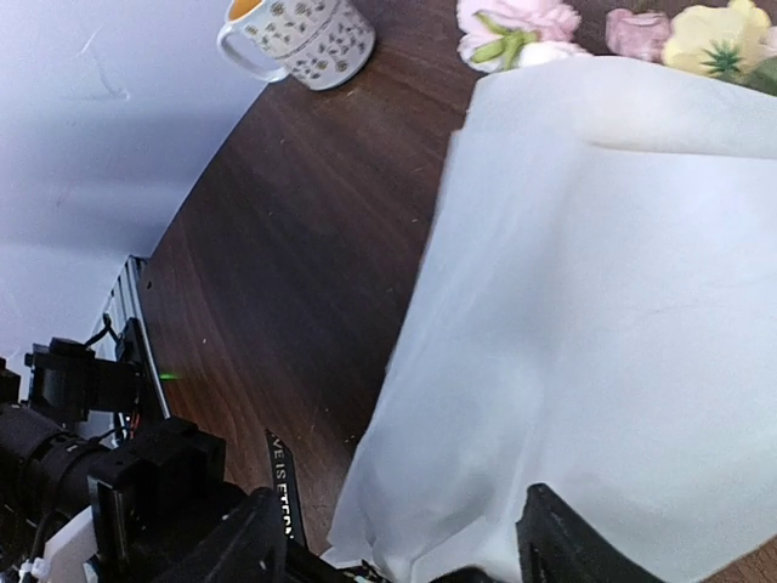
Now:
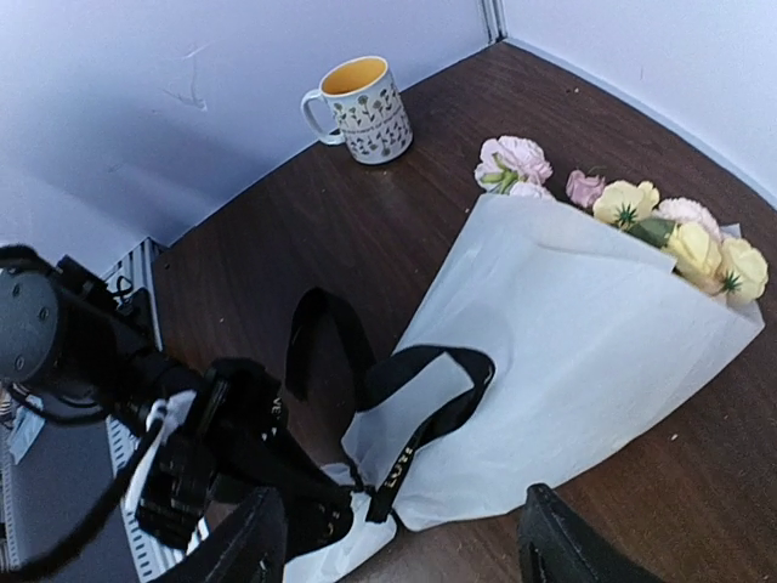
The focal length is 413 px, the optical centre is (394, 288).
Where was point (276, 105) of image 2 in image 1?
[209, 59]
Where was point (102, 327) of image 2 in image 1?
moved
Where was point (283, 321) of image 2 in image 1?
[264, 329]
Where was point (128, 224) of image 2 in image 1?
[104, 250]
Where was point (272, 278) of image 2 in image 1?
[244, 273]
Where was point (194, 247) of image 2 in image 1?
[168, 254]
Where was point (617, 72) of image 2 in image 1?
out of view
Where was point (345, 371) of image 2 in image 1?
[345, 389]
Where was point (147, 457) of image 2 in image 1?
moved
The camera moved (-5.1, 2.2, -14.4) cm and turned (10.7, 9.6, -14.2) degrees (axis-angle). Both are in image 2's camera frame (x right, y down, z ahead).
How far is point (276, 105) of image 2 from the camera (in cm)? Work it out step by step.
Same point in image 1: (209, 59)
Lens distortion: too large to triangulate
Estimated depth ≈ 58.1 cm
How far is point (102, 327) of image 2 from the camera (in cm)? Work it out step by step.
Same point in image 1: it moved, so can't triangulate
Estimated depth ≈ 18.4 cm
